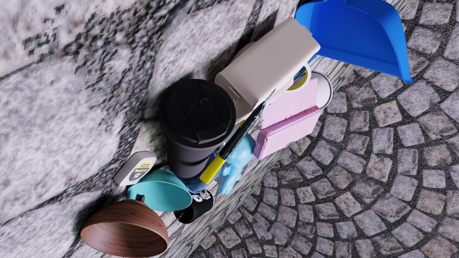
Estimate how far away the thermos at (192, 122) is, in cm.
53.3
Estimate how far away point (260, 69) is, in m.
0.56
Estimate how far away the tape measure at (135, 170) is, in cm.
54.7
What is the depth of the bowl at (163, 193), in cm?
63.1
